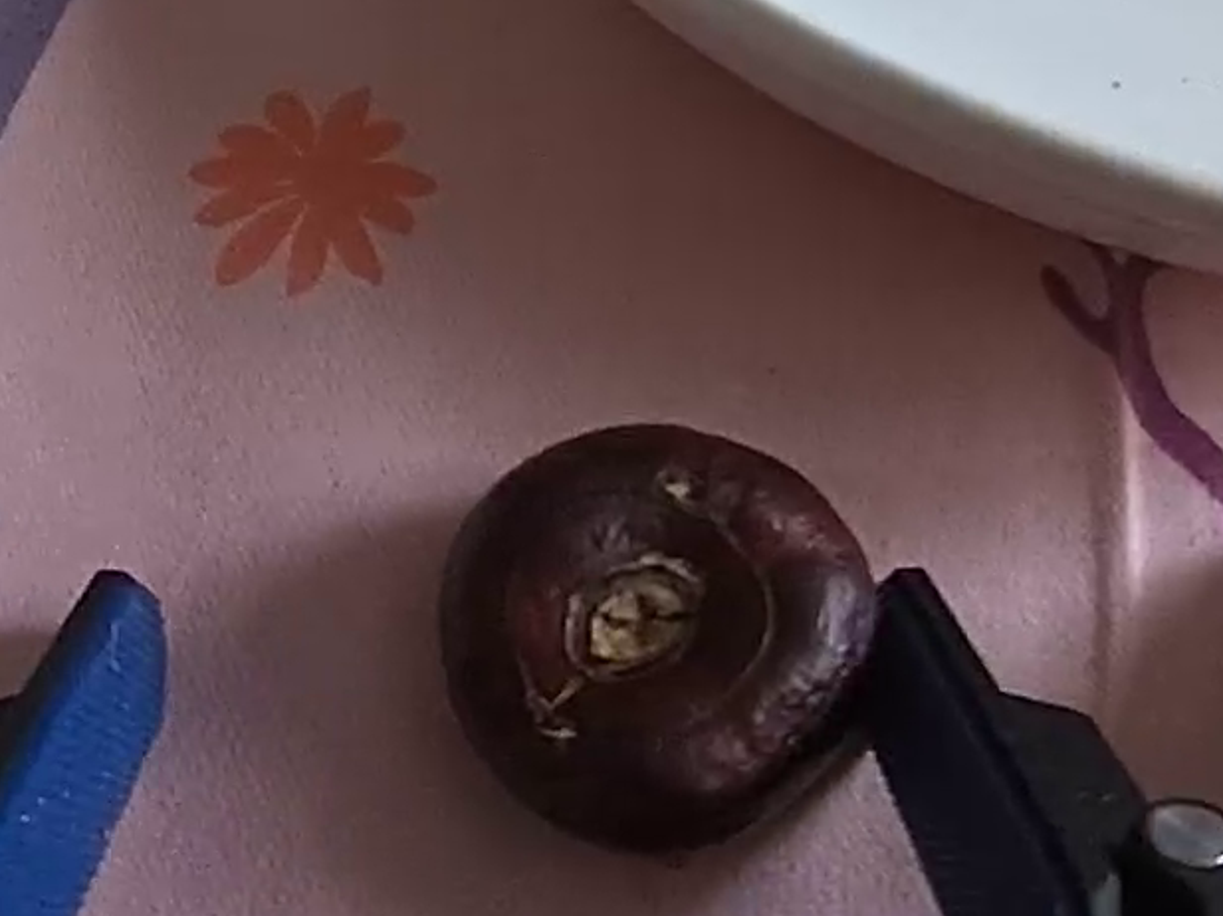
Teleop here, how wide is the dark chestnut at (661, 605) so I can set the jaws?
Around 3.8cm.

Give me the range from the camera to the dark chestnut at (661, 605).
Around 10.4cm.

